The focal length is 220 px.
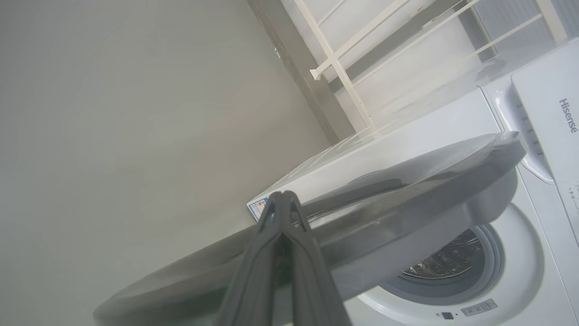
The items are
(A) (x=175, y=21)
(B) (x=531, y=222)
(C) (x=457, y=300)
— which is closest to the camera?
(B) (x=531, y=222)

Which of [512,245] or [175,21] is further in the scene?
[175,21]

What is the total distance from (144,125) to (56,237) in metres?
0.33

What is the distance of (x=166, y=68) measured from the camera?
72.1cm

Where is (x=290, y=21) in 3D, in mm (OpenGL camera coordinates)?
(7, 705, -1124)

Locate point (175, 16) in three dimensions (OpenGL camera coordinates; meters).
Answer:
(-0.434, 0.541, -0.820)

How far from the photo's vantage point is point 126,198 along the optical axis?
0.52 m

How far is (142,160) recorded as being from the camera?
1.901 feet

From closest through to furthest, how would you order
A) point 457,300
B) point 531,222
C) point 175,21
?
point 531,222 < point 457,300 < point 175,21

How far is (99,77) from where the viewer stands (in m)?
0.59

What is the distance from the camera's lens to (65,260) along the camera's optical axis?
0.41 metres

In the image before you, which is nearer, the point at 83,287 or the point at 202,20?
the point at 83,287

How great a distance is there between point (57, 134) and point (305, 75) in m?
0.89

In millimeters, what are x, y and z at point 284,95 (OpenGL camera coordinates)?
(-19, 292, -1035)

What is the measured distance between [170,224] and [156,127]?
28.4cm

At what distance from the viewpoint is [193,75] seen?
0.77 m

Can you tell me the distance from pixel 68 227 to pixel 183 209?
235mm

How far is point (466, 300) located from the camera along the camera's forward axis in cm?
45.6

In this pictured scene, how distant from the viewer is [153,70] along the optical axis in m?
0.69

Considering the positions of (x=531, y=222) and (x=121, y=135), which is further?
(x=121, y=135)

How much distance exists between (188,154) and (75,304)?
0.41 meters

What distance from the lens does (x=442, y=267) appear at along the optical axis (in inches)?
20.53

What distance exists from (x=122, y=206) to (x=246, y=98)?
0.56 m
